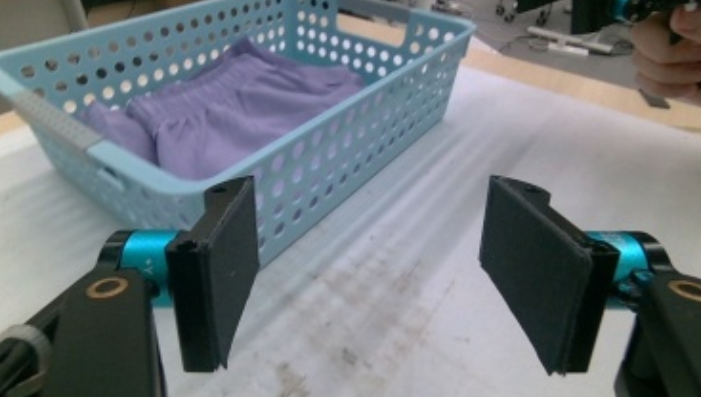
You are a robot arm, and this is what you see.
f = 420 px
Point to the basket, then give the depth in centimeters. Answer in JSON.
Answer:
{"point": [331, 155], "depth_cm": 24}
